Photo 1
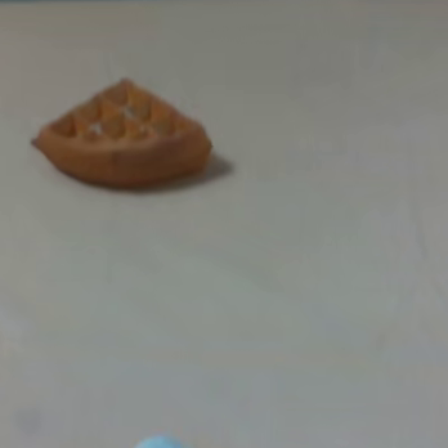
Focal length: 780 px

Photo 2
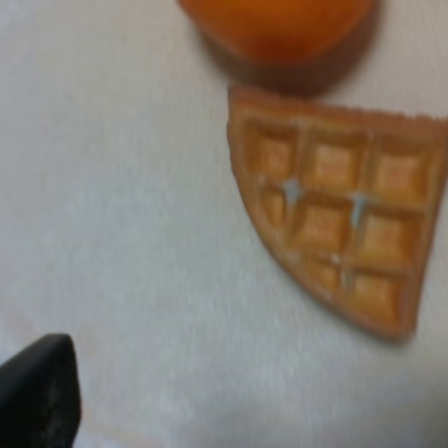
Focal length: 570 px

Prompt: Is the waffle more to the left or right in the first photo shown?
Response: left

